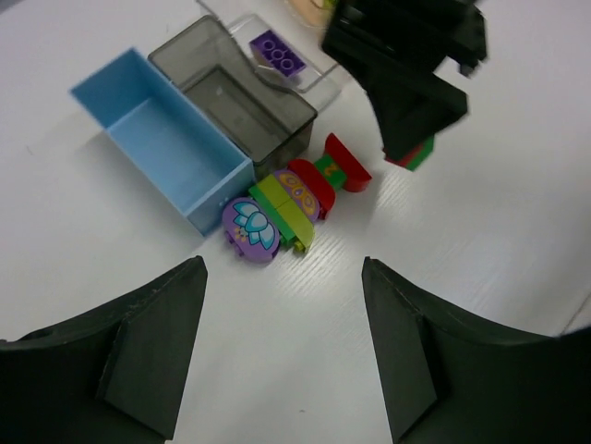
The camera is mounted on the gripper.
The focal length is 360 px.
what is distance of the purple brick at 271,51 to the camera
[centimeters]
40.5 cm
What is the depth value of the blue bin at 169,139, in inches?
15.3 in
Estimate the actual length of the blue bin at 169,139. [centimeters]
17.0 cm
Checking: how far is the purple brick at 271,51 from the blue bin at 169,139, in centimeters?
15.1 cm
